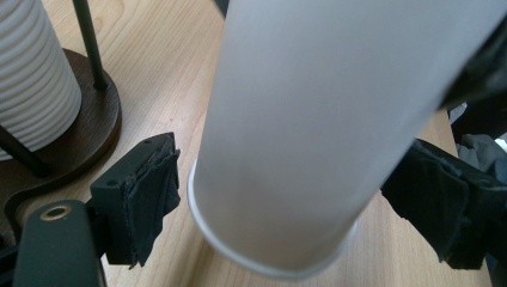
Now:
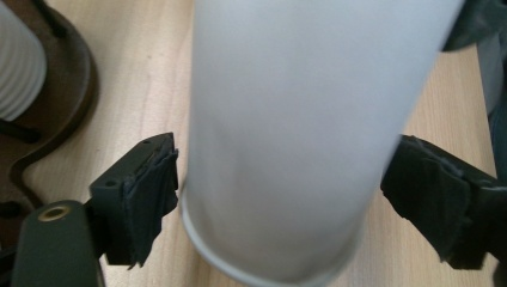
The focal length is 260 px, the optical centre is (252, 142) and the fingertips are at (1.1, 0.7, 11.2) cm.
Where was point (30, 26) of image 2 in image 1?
[77, 77]
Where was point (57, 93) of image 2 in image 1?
[81, 136]
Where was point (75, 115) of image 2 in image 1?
[91, 158]
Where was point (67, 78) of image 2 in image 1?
[94, 124]
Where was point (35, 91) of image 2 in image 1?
[63, 129]
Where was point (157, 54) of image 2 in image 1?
[178, 118]
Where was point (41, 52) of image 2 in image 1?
[79, 98]
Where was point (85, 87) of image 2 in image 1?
[107, 135]
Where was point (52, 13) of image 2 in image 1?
[99, 69]
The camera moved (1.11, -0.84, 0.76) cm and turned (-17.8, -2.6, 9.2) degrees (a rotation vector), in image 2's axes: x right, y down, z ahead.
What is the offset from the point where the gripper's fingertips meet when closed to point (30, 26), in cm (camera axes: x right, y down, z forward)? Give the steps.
Same point in image 1: (77, 77)
Lens distortion: small
Without the rotation = (77, 77) rotated by (17.8, 2.6, -9.2) degrees = (59, 18)
Shift in x = 59 - 30 = 29 px
Pixels from centre = 59 - 252 = -193 px
Depth = (focal length × move right - pixels from centre × move ahead) / shift = (260 × 1.11 - (-193) × 0.76) / 29 = (288.6 - (-146.68)) / 29 = 435.28 / 29 = 15.0 cm
Right of the camera = (x - centre x) × depth / focal length = (30 - 252) × 15.0 / 260 = -12.8 cm
Down from the camera = (y - centre y) × depth / focal length = (26 - 142) × 15.0 / 260 = -6.7 cm
Offset = (right, down, depth) - fingertips = (-12.8, -6.7, 15.0) - (1.1, 0.7, 11.2) = (-13.9, -7.4, 3.8) cm
Would the fingertips close on that exact spot? no
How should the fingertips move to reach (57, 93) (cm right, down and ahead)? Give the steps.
Same point in image 1: (81, 136)
Lens distortion: small
Without the rotation = (81, 136) rotated by (17.8, 2.6, -9.2) degrees = (86, 81)
Shift in x = 86 - 57 = 29 px
Pixels from centre = 86 - 252 = -166 px
Depth = (focal length × move right - pixels from centre × move ahead) / shift = (260 × 1.11 - (-166) × 0.76) / 29 = (288.6 - (-126.16)) / 29 = 414.76 / 29 = 14.3 cm
Right of the camera = (x - centre x) × depth / focal length = (57 - 252) × 14.3 / 260 = -10.7 cm
Down from the camera = (y - centre y) × depth / focal length = (93 - 142) × 14.3 / 260 = -2.7 cm
Offset = (right, down, depth) - fingertips = (-10.7, -2.7, 14.3) - (1.1, 0.7, 11.2) = (-11.8, -3.4, 3.1) cm
Would the fingertips close on that exact spot? no
